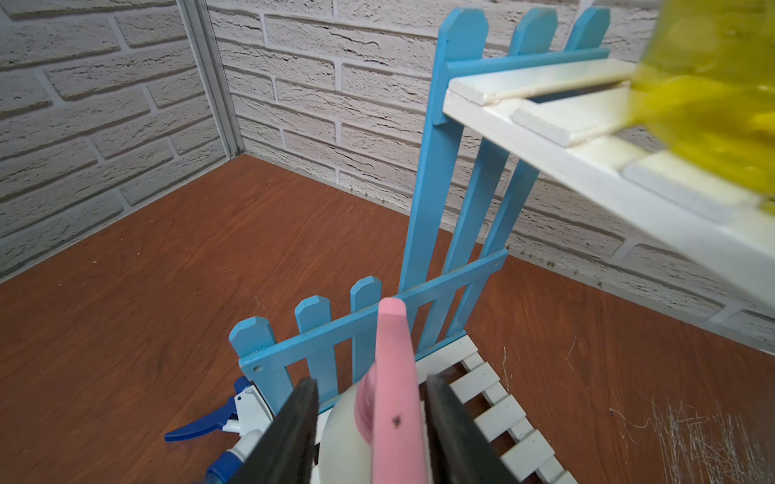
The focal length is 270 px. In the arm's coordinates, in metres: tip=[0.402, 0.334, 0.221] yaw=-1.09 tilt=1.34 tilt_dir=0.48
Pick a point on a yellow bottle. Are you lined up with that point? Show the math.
Yellow bottle: pixel (695, 111)
Going straight down, the gripper lands at: (375, 392)
Error right in the picture: about 0.066 m
Error up in the picture: about 0.021 m
Picture right, in the arm's axes = (cos(yaw), sin(yaw)) = (cos(-1.09), sin(-1.09)) = (0.462, -0.887)
Picture up, in the arm's axes = (-sin(yaw), cos(yaw)) = (0.887, 0.462)
Move = error right * picture right + error up * picture up = 0.066 * (0.462, -0.887) + 0.021 * (0.887, 0.462) = (0.049, -0.049) m
New position = tip + move = (0.402, 0.334) + (0.049, -0.049) = (0.451, 0.285) m
Distance to move = sqrt(0.049^2 + (-0.049)^2) = 0.069 m
Lined up (within 0.02 m)? 0.069 >= 0.02, so no
